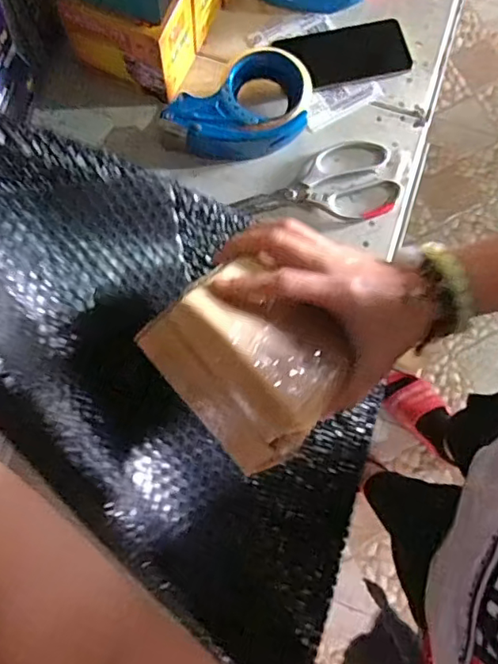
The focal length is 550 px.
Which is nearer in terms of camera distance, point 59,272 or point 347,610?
point 59,272

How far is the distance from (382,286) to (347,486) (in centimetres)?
26.1

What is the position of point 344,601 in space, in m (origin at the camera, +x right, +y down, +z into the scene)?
(0.205, 0.585, 1.289)

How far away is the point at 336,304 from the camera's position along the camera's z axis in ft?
1.221

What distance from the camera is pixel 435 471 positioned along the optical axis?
4.359 feet

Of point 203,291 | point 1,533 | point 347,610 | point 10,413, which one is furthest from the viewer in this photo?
point 347,610

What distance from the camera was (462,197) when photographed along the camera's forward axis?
1483 mm

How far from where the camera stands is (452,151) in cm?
150.3

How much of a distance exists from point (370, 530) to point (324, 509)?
833mm

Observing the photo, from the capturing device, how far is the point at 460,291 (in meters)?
0.380

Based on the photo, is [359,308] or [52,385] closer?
[359,308]

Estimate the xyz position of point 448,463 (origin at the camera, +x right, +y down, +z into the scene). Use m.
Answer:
(0.451, 0.295, 1.330)

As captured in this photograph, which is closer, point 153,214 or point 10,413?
point 10,413

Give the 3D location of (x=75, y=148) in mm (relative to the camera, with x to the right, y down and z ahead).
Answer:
(-145, -154, 445)

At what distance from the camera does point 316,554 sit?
0.550m

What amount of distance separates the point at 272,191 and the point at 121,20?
23.6 centimetres

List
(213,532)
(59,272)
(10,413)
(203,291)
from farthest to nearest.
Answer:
(213,532) > (59,272) > (10,413) > (203,291)

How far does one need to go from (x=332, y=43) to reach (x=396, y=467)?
980mm

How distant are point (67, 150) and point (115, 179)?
46 mm

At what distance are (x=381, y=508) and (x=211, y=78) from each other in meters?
0.797

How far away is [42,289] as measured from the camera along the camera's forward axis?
43.2cm

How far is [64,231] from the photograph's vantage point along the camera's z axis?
0.446 m

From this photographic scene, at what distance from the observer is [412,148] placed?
631 millimetres
